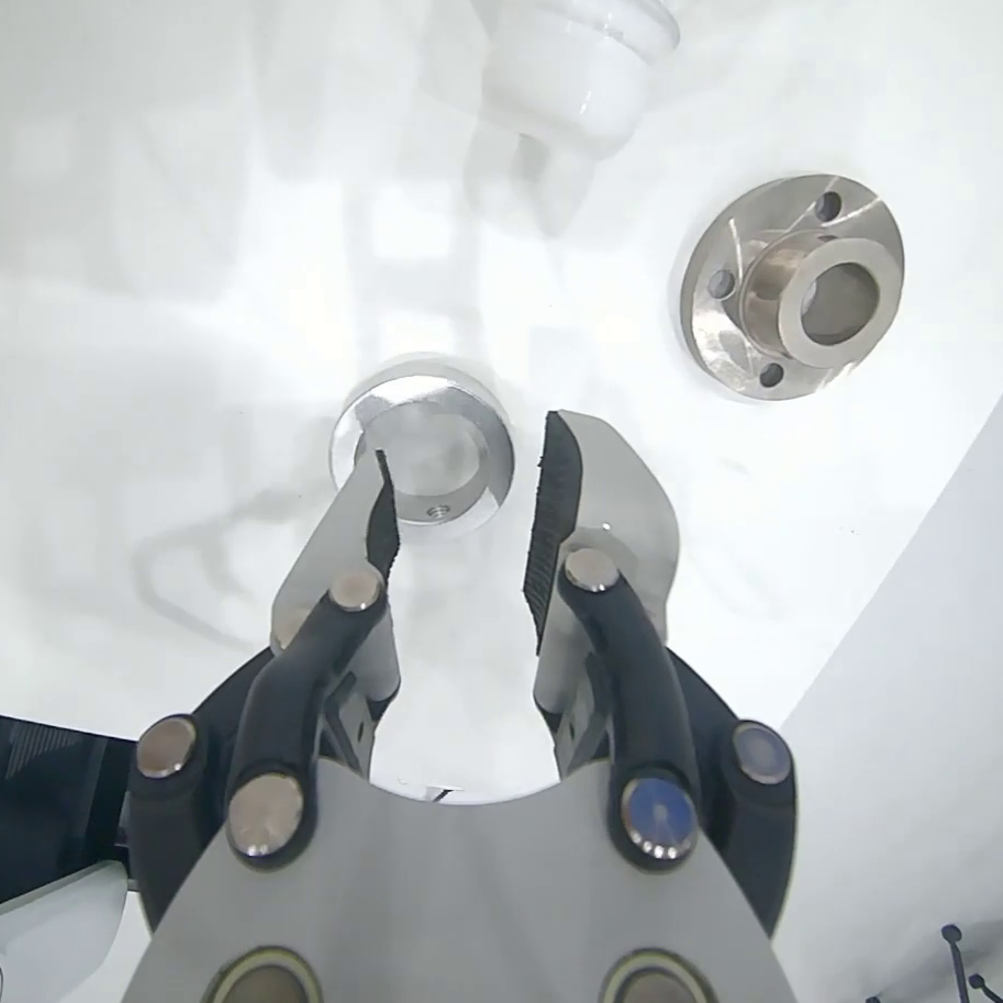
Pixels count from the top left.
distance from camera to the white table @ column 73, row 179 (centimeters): 12.7
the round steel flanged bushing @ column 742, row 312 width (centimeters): 5.1
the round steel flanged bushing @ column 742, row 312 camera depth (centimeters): 13.6
